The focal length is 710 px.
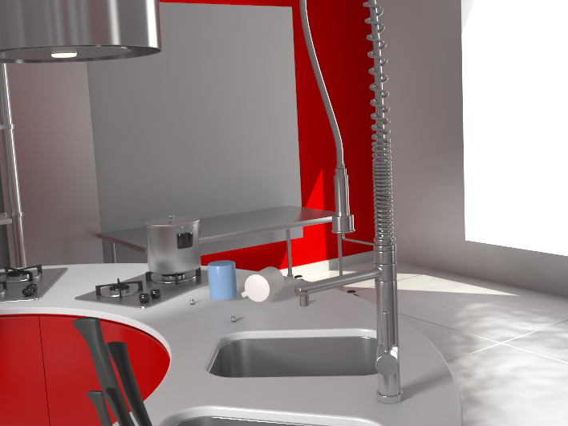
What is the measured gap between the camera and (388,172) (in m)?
1.29

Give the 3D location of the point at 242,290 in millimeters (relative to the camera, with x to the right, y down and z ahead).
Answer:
(-129, 243, 2223)

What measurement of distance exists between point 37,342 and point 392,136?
15.2 feet

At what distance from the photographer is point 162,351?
5.96 feet

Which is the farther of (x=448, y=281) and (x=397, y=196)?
(x=397, y=196)

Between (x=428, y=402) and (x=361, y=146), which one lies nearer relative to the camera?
(x=428, y=402)

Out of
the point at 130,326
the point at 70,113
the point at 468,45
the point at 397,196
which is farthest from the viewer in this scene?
the point at 397,196

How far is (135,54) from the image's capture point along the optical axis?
8.39ft

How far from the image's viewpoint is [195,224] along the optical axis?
2.36 m

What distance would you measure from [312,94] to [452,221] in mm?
1573

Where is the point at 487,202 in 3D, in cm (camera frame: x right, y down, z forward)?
(167, -9, 591)

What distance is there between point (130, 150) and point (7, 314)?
2.74m

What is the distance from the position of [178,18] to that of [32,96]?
1.19 m

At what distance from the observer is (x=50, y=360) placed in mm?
2161

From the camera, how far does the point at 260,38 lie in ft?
17.5

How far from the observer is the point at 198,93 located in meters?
5.06

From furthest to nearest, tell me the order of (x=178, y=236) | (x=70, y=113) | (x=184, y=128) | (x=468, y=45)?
1. (x=468, y=45)
2. (x=184, y=128)
3. (x=70, y=113)
4. (x=178, y=236)

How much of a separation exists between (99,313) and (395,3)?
15.6 ft

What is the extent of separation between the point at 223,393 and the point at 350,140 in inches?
198

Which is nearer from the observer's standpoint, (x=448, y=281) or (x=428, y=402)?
(x=428, y=402)

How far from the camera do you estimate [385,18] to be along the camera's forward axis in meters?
6.20

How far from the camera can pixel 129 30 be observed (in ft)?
6.93

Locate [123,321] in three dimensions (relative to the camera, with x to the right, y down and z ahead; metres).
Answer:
(-0.46, 0.31, 2.00)
